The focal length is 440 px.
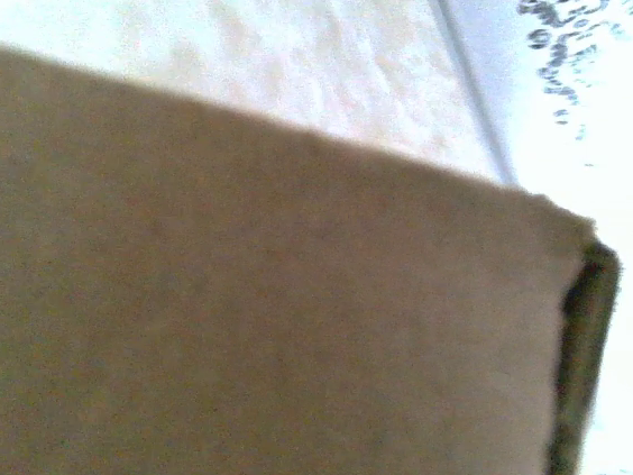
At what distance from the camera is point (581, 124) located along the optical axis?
0.314m

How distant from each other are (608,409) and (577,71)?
35.1 cm

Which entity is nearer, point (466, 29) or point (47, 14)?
point (47, 14)

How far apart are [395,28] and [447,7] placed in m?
0.066

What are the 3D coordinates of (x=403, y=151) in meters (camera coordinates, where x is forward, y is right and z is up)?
(0.287, 0.057, 0.056)

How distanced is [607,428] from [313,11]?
50.6cm

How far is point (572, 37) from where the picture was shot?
0.942 feet

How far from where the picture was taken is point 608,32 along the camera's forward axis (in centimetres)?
27.2

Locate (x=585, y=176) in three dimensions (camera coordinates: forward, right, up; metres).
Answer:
(0.334, 0.207, 0.047)

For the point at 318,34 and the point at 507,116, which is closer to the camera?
the point at 318,34

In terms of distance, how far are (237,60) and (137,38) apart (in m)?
0.048

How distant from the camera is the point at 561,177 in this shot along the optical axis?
348mm

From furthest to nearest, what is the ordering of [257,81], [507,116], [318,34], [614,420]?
[614,420] → [507,116] → [318,34] → [257,81]

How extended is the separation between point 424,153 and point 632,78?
0.139 m

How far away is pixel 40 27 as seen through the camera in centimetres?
17.5

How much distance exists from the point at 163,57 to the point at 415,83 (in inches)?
6.55

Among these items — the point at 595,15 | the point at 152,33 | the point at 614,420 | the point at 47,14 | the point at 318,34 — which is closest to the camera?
the point at 47,14

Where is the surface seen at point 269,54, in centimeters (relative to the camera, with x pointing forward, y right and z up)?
(23.2, -2.5, 9.7)

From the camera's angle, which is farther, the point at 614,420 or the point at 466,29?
the point at 614,420

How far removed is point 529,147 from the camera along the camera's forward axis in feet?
1.153

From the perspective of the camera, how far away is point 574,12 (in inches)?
10.98

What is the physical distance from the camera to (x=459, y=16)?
0.325 meters

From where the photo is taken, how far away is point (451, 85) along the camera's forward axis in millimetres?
314
